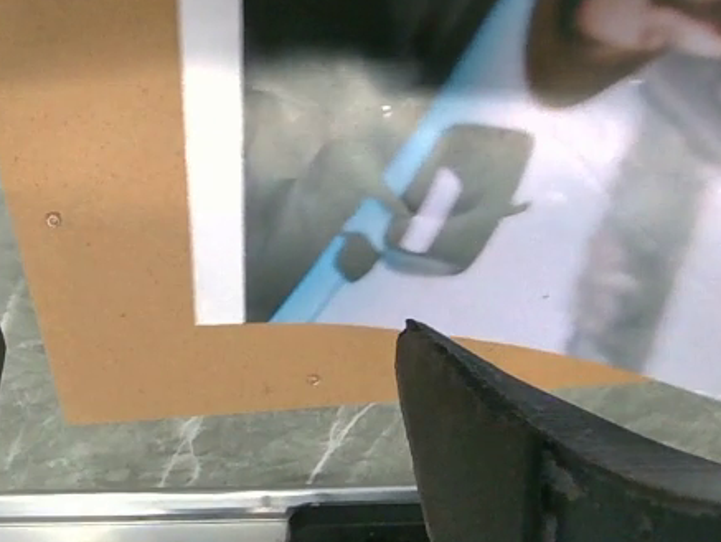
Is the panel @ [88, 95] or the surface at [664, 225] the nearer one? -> the panel @ [88, 95]
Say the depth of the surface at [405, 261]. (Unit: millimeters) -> 247 mm
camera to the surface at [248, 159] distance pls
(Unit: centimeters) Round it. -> 22 cm
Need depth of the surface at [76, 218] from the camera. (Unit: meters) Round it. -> 0.22 m
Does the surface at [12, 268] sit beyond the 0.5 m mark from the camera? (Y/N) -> N
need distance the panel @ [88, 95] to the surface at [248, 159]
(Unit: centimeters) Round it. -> 5 cm
